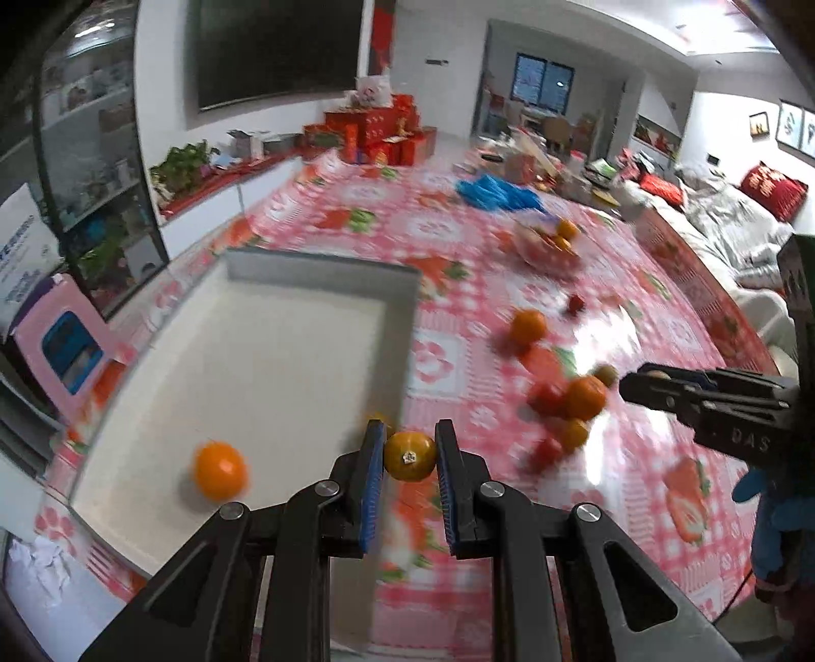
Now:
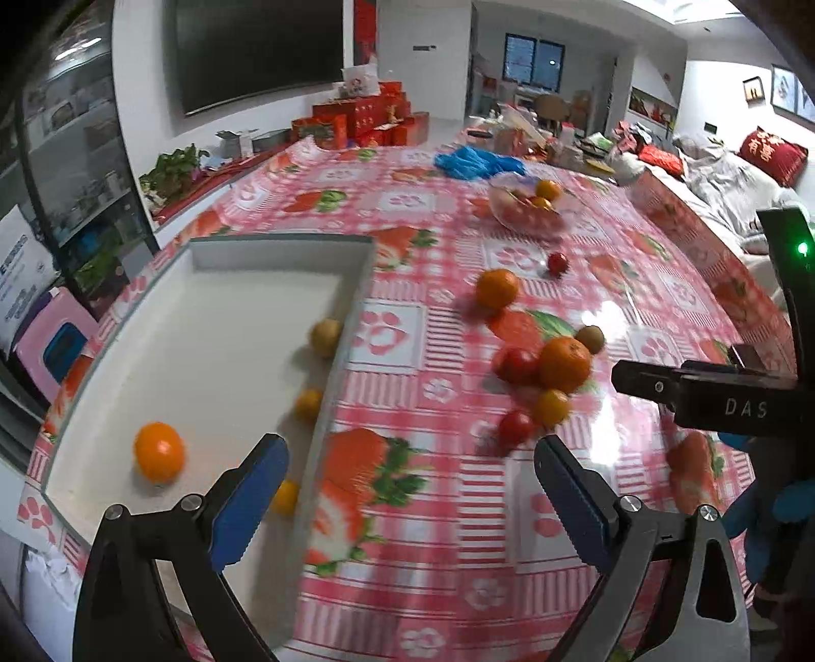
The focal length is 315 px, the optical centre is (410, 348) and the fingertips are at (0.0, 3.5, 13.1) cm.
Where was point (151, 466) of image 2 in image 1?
[212, 485]
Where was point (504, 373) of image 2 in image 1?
[536, 404]
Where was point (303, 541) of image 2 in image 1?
[377, 551]
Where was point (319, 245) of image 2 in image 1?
[366, 271]
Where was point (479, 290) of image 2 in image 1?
[512, 327]
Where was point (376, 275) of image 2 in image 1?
[417, 304]
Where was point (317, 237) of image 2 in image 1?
[363, 263]
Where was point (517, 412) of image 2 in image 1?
[549, 439]
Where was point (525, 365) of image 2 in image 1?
[554, 398]
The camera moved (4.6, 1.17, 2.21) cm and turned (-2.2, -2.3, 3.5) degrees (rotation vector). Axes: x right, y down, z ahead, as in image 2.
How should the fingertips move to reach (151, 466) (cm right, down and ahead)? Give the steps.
Match in image 1: (212, 485)
Lens distortion: too large to triangulate
Estimated depth ≈ 12.0 cm
Right of the camera ≈ -14.3 cm
Down from the camera ≈ 6.5 cm
Offset = (right, down, depth) - fingertips = (-14.3, 6.5, 12.0) - (0.0, 3.5, 13.1) = (-14.3, 3.0, -1.1) cm
Is that point where the fingertips would close? no
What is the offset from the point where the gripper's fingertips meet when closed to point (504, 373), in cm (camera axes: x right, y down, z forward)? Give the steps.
Match in image 1: (536, 404)
Lens distortion: too large to triangulate
Estimated depth ≈ 20.0 cm
Right of the camera ≈ 6.2 cm
Down from the camera ≈ 1.6 cm
Offset = (right, down, depth) - fingertips = (6.2, 1.6, 20.0) - (0.0, 3.5, 13.1) = (6.2, -1.9, 6.9) cm
Is that point where the fingertips would close? no
